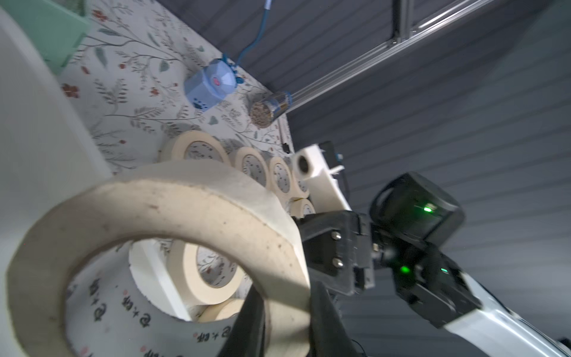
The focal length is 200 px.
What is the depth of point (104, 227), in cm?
6.2
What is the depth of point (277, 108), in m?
0.58
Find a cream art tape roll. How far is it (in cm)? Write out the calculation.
Position in the image: (195, 145)
Edges: (164, 145), (223, 148)
Size in the image = √((223 − 164)² + (148 − 145)²) = 59 px
Real size ≈ 9.6 cm
Distance = focal length × real size ÷ size in the image = 200 × 9.6 ÷ 59 = 32.5 cm
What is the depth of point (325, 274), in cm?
17.0
